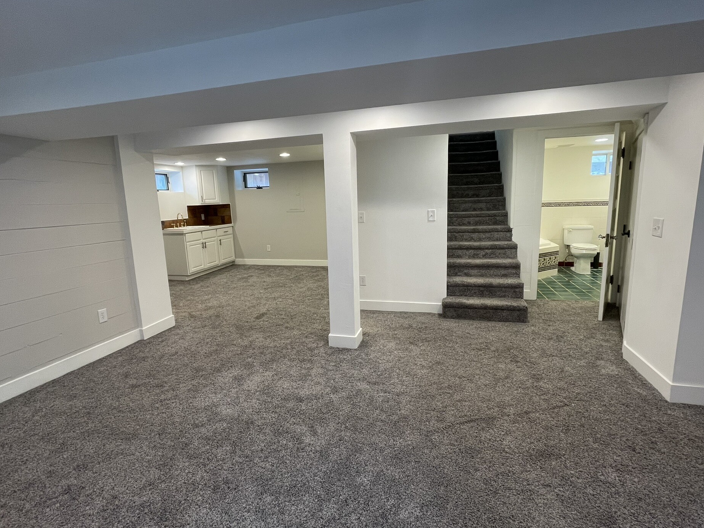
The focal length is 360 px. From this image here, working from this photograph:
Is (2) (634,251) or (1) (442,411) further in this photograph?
(2) (634,251)

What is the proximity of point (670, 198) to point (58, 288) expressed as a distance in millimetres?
4457

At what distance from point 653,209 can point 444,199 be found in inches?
69.9

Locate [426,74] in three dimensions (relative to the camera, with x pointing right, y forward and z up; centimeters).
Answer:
(31, 147, 78)

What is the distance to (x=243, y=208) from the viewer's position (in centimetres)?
709

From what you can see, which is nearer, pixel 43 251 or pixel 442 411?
pixel 442 411

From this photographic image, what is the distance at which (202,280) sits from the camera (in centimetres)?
610

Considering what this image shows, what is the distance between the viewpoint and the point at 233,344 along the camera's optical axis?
3.36 m

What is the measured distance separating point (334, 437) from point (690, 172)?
261cm

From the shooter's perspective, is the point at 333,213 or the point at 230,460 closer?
the point at 230,460

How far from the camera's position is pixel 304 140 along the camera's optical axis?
318 cm

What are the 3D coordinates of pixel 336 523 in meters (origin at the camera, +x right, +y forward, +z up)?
(-0.07, 1.49, -1.07)

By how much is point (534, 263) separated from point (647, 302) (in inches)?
73.4

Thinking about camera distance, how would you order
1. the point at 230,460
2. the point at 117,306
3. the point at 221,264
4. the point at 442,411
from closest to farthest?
1. the point at 230,460
2. the point at 442,411
3. the point at 117,306
4. the point at 221,264

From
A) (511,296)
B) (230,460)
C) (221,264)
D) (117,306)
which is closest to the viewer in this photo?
(230,460)

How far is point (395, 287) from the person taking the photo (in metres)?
4.18

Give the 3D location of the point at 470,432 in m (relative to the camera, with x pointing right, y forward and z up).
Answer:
(0.67, 2.03, -0.95)

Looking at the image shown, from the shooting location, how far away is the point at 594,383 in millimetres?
2525

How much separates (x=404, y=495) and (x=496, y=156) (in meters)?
5.19

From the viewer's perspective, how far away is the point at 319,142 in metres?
3.18

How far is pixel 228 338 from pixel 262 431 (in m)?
1.61

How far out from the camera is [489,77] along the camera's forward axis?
152 cm

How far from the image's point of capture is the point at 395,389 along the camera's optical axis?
2511mm
